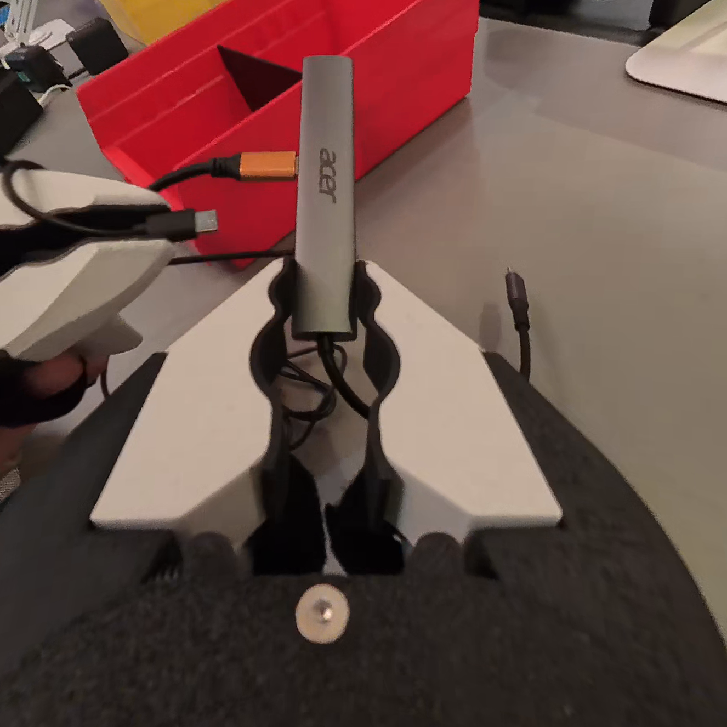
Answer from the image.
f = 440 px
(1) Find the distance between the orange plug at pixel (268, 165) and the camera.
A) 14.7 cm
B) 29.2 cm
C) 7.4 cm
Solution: A) 14.7 cm
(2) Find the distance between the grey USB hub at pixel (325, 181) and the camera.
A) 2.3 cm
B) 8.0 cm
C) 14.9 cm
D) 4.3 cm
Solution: C) 14.9 cm
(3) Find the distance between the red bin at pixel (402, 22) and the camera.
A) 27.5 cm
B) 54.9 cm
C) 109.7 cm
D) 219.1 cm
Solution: A) 27.5 cm
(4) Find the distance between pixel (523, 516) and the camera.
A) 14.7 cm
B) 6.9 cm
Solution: B) 6.9 cm
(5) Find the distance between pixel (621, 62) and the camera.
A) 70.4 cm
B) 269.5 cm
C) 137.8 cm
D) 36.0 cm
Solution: D) 36.0 cm
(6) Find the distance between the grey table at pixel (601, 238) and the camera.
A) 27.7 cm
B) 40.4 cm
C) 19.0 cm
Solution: A) 27.7 cm
